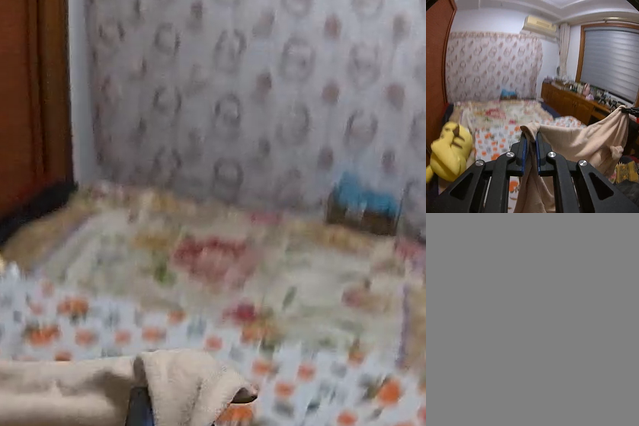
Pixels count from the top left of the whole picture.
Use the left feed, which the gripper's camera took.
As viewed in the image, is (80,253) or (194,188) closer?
(80,253)

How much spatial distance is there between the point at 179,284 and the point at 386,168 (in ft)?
4.418

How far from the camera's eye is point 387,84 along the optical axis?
2.013 m

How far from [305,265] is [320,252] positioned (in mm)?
106

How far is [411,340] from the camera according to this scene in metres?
1.023

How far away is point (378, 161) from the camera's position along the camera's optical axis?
6.977 ft

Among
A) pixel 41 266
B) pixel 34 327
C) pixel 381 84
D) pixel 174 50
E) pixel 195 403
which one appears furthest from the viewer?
pixel 174 50

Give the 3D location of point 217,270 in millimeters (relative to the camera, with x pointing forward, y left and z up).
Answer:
(1301, -13, -158)

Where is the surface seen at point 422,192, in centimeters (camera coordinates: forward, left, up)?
(207.1, -98.6, 12.1)

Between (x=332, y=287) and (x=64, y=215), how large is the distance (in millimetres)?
860

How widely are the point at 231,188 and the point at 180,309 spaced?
4.494 ft

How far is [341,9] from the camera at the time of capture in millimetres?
1969

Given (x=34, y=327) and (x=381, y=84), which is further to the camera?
(x=381, y=84)

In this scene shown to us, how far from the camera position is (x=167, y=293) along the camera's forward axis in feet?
3.814

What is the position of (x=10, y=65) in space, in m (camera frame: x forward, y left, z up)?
(1.339, 0.621, 0.486)

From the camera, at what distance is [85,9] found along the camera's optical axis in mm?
2320

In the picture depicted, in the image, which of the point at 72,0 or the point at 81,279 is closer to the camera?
the point at 81,279

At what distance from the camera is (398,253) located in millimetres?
1452

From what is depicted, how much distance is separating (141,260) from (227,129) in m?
1.162

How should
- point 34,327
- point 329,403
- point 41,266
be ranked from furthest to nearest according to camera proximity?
point 41,266, point 34,327, point 329,403

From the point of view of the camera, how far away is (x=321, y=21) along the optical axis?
6.621ft

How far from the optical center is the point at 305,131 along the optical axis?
86.71 inches

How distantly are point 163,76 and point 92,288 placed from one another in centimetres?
147.2
